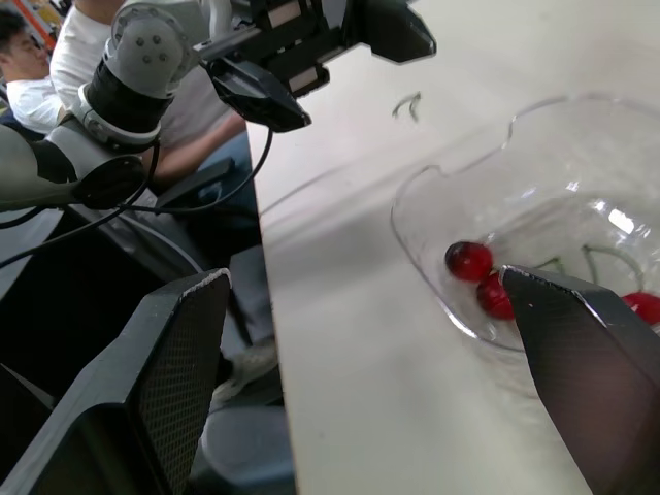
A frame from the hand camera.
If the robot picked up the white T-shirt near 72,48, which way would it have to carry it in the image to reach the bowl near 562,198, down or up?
Down
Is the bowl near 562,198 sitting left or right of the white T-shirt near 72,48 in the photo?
Right
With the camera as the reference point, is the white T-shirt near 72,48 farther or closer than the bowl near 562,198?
Farther
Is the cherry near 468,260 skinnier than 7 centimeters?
Yes
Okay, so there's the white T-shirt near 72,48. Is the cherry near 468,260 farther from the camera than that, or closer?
Closer
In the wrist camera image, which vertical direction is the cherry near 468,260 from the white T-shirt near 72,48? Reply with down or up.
Down
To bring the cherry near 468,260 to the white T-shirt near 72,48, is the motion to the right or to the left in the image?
Left
